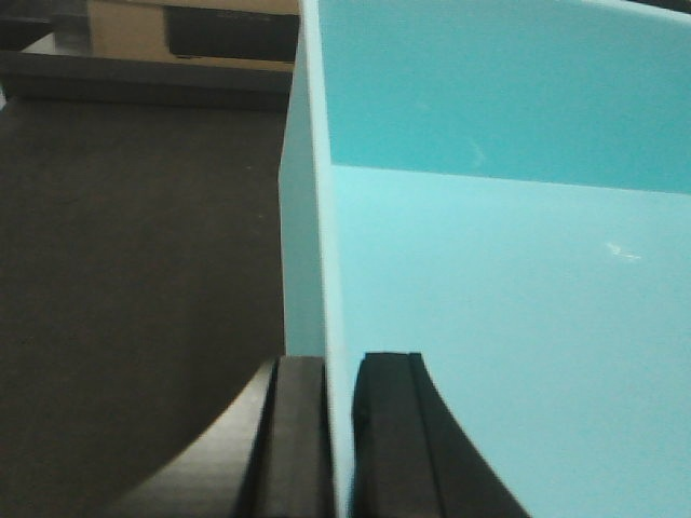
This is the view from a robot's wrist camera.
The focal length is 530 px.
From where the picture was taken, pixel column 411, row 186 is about 0.264 m away.
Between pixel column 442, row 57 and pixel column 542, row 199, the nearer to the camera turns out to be pixel column 442, row 57.
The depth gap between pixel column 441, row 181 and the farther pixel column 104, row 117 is 0.620 m.
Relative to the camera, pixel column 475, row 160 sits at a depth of 0.265 m.
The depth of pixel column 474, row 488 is 0.074 m.
